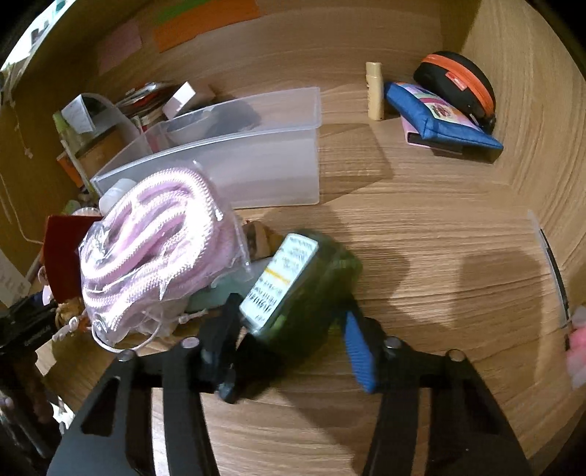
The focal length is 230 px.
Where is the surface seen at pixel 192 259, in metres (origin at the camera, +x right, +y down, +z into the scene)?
(-0.046, 0.008, 0.100)

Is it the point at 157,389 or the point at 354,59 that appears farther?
the point at 354,59

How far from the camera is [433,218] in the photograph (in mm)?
159

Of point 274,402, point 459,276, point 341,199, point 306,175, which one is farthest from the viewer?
point 341,199

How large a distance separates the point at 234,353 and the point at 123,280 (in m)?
0.076

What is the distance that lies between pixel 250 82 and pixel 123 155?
250mm

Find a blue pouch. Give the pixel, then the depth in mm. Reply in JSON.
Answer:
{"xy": [439, 117], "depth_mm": 179}

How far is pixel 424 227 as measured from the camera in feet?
0.506

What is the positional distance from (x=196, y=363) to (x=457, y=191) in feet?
0.808

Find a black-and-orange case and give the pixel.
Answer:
[457, 84]

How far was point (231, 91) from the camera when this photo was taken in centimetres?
33.9

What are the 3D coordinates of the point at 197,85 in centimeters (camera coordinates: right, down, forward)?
(-15.6, -26.8, 29.1)

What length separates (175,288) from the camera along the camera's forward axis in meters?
0.101

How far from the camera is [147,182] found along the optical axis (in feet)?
0.372

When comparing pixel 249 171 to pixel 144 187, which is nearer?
pixel 144 187

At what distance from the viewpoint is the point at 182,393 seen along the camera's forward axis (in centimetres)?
5.0

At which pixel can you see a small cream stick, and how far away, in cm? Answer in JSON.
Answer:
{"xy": [375, 92], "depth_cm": 27.3}

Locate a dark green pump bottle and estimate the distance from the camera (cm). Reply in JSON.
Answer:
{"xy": [304, 286], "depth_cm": 9.0}

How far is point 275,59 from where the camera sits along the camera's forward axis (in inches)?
11.44

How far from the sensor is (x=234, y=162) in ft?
0.546

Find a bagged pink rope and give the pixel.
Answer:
[153, 249]

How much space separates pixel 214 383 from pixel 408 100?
0.330 meters

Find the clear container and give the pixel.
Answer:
[256,165]
